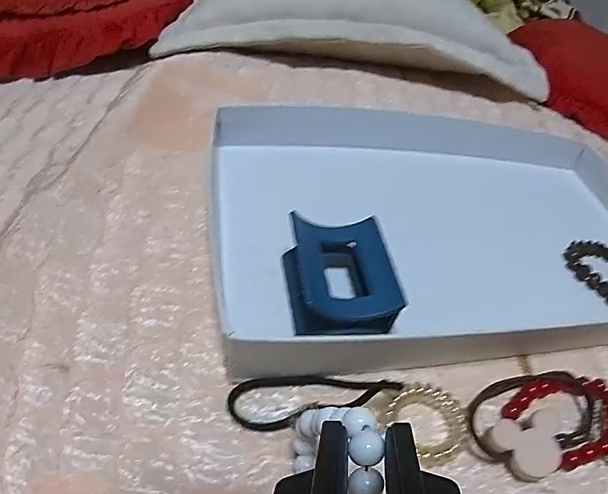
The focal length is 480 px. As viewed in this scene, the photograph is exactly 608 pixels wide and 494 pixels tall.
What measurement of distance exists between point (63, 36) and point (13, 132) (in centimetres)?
13.9

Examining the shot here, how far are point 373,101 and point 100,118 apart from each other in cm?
24.9

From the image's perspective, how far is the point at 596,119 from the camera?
0.518m

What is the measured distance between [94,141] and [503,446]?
321 millimetres

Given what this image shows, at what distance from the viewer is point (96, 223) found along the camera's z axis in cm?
27.1

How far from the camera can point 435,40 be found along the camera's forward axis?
0.466m

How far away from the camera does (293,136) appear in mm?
357

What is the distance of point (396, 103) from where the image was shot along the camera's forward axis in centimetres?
45.2

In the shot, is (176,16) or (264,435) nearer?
(264,435)

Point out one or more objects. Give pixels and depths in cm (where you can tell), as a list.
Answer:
- bed [57, 408]: 18.5 cm
- red bead bracelet [595, 431]
- gold coil tie [432, 431]
- blue hair clip [342, 283]
- black hair tie [291, 396]

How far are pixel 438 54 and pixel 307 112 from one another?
207 mm

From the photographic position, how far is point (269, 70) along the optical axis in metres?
0.475

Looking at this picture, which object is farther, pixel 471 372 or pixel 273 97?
pixel 273 97

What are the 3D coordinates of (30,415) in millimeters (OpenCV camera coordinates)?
(-124, 68, 179)

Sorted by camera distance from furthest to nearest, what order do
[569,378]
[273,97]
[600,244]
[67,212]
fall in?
[273,97], [600,244], [67,212], [569,378]

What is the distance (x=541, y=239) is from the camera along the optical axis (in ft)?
1.031

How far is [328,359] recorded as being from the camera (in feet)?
0.665

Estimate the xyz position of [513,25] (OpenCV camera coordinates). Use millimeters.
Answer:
(469, -544, 975)
